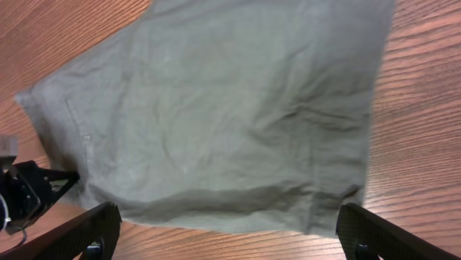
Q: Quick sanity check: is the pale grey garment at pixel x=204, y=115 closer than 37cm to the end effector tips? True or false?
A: true
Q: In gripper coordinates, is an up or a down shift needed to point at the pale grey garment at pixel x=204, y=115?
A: down
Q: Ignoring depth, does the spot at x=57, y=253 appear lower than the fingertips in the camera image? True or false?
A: true
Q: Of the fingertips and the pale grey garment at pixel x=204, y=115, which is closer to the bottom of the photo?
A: the fingertips
